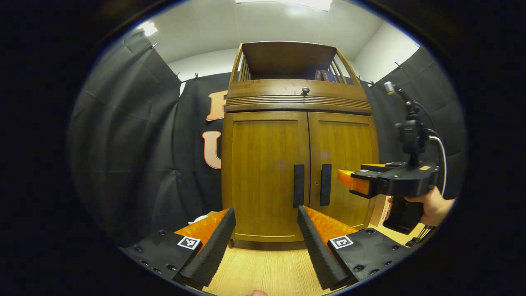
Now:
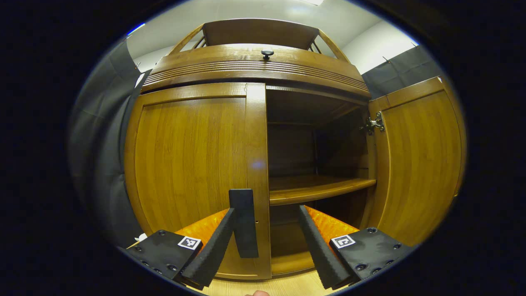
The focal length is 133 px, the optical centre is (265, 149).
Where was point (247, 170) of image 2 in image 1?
[300, 157]
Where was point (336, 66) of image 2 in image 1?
[348, 92]
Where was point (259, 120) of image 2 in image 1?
[305, 133]
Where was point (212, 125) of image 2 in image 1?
[282, 136]
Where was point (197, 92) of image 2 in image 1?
[270, 116]
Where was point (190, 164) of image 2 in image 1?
[271, 155]
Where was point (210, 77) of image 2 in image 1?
[275, 107]
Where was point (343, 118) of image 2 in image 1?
hidden
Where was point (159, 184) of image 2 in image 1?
[250, 166]
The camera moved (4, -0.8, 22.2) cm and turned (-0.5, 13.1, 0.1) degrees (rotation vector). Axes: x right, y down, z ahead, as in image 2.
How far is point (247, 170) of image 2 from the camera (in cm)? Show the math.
Same point in image 1: (300, 157)
Lens distortion: small
Without the rotation = (300, 157) rotated by (0.5, -13.1, -0.1) degrees = (269, 156)
Disparity in x = 269 − 247 = 22 px
Pixels from centre = 269 − 265 = 4 px
Depth = (focal length × move right − pixels from centre × move ahead) ÷ disparity = (133 × 4 − 4 × 22.2) ÷ 22 = (532 − 88.8) ÷ 22 = 443.2 ÷ 22 = 20.1 cm
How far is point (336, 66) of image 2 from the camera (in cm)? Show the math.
Same point in image 1: (348, 92)
Lens distortion: too large to triangulate
Estimated depth ≈ 25.5 cm
